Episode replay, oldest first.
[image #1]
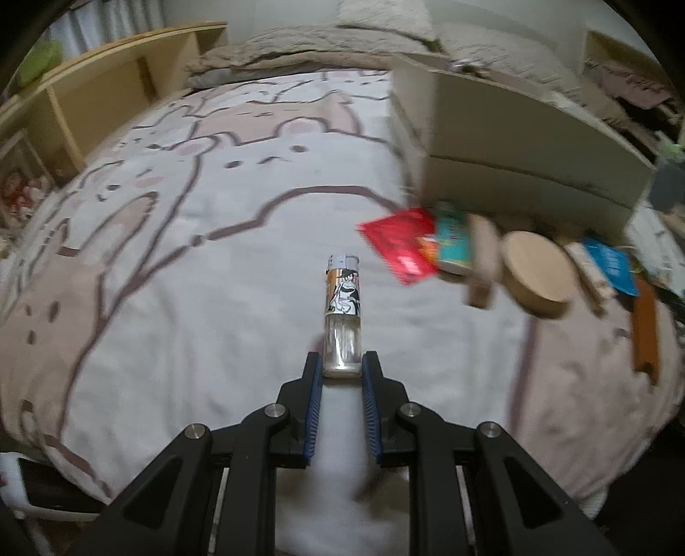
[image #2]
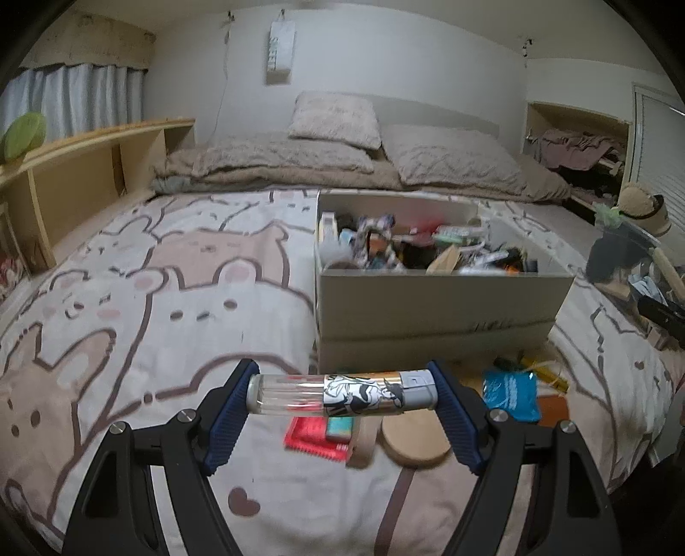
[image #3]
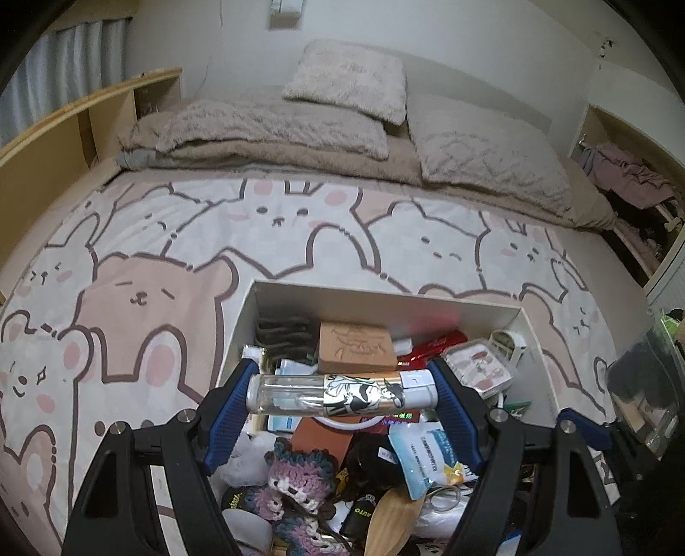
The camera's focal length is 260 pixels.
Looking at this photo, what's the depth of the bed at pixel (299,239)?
about 0.459 metres
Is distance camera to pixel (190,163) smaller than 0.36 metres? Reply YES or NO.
NO
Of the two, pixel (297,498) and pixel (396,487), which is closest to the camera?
pixel (297,498)
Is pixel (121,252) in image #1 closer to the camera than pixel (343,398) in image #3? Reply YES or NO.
NO
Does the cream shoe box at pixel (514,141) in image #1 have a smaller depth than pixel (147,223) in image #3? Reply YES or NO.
YES
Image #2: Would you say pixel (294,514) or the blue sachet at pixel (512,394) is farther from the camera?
the blue sachet at pixel (512,394)
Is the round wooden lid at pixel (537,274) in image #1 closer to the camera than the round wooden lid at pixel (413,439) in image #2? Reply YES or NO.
YES
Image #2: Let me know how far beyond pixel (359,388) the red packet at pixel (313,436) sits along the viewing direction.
about 0.093 metres
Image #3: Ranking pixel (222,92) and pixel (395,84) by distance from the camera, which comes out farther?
pixel (222,92)
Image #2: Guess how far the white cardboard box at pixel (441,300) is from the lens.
about 0.218 metres
